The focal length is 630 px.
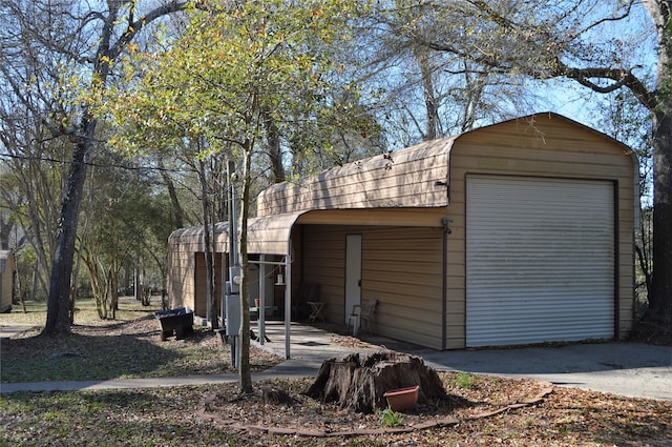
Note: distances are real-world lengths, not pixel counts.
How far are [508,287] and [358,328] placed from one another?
3409 mm

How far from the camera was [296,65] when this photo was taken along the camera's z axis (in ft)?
23.7

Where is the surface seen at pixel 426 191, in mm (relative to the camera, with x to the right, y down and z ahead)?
(1599, -554, 11109)

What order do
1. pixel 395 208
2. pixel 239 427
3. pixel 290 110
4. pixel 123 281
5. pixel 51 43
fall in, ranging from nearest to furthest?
pixel 239 427 < pixel 290 110 < pixel 395 208 < pixel 51 43 < pixel 123 281

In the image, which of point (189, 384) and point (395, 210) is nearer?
point (189, 384)

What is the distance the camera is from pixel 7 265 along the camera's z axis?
1035 inches

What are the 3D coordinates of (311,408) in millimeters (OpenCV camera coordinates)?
(-267, 1997, 6820)

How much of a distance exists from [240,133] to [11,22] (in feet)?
28.8

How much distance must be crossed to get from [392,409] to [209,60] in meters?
4.10

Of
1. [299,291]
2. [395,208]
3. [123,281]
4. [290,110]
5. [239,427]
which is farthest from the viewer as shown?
[123,281]

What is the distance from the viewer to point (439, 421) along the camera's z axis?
6.16m

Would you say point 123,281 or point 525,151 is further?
point 123,281

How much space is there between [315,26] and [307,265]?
10.3 m

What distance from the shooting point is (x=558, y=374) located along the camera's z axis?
8.70m

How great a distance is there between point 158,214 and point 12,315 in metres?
6.85

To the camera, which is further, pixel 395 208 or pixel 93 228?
pixel 93 228

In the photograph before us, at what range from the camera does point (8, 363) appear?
11.2 m

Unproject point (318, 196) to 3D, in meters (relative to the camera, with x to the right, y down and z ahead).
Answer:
(-0.44, -0.69, 15.88)

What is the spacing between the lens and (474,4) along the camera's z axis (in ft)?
37.6

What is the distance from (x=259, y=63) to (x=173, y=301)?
46.8 ft

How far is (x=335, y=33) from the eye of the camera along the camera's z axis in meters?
7.82

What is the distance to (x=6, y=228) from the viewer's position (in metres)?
34.6

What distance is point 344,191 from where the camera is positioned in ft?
47.5
